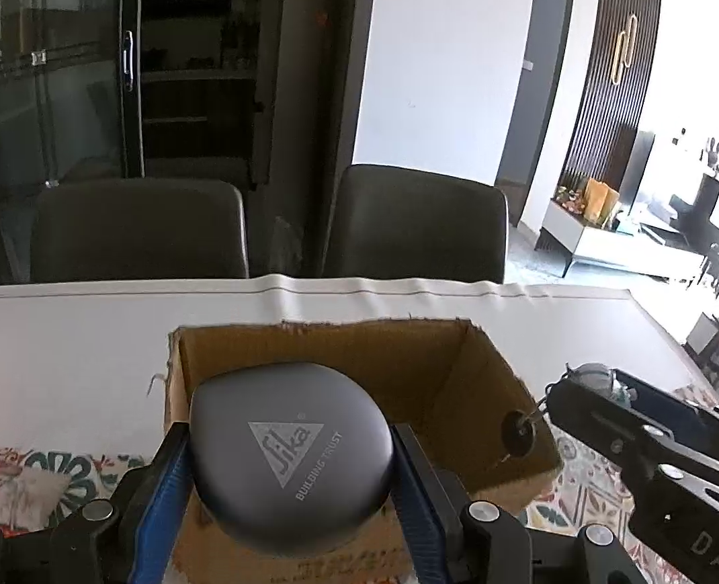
**Question:** Which is farther from the spot the photo was taken from, the surface at <97, 230> or the surface at <3, 280>?
**Answer:** surface at <3, 280>

**Question:** Which is farther from the spot the photo was taken from, the surface at <605, 296> or the surface at <552, 169>?
**Answer:** surface at <552, 169>

**Question:** Which is farther from the spot the photo was taken from, the surface at <68, 272> or the surface at <16, 70>?
**Answer:** surface at <16, 70>

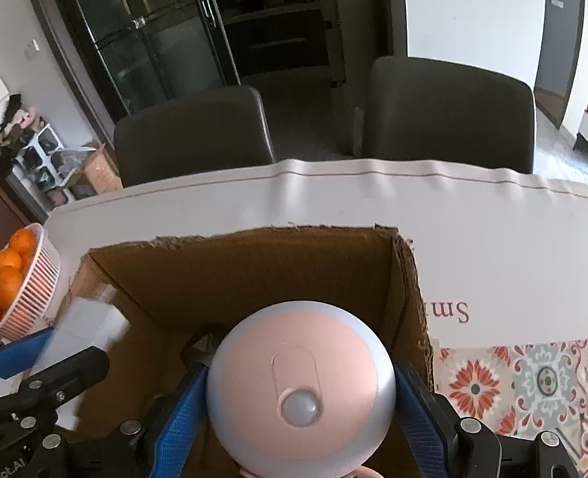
**Question:** Which is farther from the spot the photo was taken from, the surface at <398, 108> or the surface at <453, 338>?
**Answer:** surface at <398, 108>

**Question:** Which is farther from the spot the photo was taken from, the surface at <177, 157> or the surface at <378, 410>?
**Answer:** surface at <177, 157>

**Question:** Which is farther from the spot the photo was taken from, the surface at <312, 316> or the surface at <78, 265>?
**Answer:** surface at <78, 265>

